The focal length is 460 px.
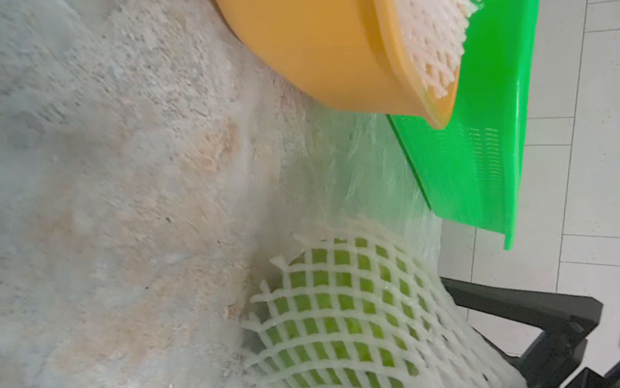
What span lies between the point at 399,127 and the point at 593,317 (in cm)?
20.0

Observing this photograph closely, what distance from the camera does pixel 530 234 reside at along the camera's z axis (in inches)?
25.92

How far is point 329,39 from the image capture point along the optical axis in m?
0.151

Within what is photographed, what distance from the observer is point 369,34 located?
0.461 ft

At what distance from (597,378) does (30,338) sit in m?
0.195

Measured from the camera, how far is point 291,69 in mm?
180

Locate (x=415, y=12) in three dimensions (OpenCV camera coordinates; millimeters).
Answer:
(44, -68, 200)

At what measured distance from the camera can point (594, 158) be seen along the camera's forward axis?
2.097 ft

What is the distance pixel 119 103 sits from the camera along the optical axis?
12.6cm

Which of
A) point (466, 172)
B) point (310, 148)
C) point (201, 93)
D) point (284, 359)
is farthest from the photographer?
point (466, 172)

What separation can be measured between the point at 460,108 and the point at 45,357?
0.886 ft

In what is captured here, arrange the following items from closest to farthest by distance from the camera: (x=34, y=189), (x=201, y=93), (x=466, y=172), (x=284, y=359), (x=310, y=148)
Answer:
(x=34, y=189), (x=201, y=93), (x=284, y=359), (x=310, y=148), (x=466, y=172)

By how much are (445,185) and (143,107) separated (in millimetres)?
353

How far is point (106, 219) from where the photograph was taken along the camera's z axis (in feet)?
0.398

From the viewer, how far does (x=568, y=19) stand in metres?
0.679

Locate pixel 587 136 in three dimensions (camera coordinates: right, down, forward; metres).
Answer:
(0.391, -0.073, 0.647)

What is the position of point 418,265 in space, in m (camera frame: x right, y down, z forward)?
(0.047, 0.030, 0.192)

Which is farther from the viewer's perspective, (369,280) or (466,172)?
(466,172)

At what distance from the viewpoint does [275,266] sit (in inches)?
8.03

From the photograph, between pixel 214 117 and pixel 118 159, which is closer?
pixel 118 159

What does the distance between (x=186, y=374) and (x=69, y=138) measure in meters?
0.080

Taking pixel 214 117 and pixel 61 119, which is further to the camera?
pixel 214 117

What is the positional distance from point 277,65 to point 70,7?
0.079 metres
